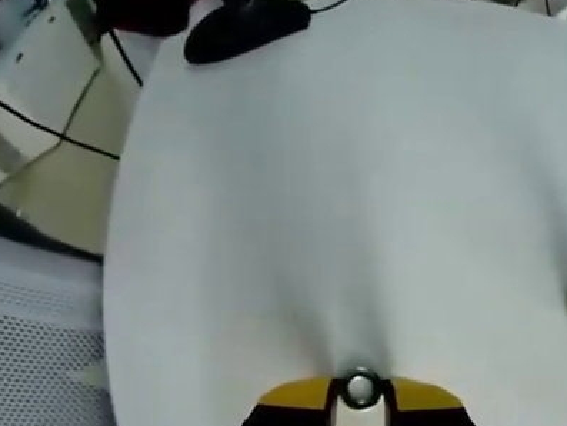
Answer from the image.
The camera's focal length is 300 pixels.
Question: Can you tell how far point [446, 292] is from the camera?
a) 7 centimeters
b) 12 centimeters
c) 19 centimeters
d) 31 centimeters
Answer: b) 12 centimeters

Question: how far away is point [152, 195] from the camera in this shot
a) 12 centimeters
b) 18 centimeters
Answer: b) 18 centimeters

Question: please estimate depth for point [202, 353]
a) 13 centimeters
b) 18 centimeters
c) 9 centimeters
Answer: a) 13 centimeters

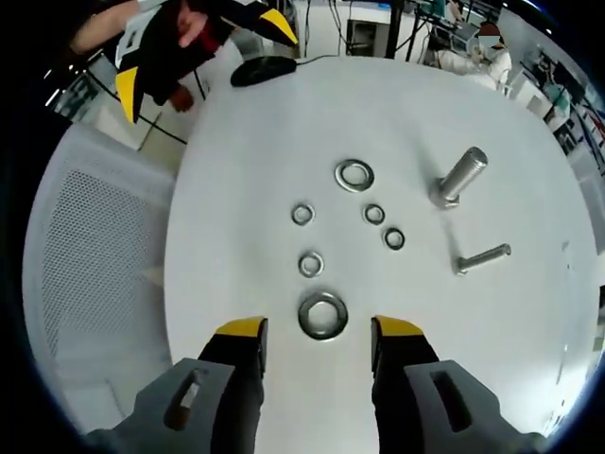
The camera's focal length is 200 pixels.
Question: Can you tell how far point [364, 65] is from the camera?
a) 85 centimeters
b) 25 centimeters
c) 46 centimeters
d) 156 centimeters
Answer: b) 25 centimeters

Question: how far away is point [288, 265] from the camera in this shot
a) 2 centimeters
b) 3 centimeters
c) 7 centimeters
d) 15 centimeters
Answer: d) 15 centimeters

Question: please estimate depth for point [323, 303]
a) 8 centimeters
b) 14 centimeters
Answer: b) 14 centimeters

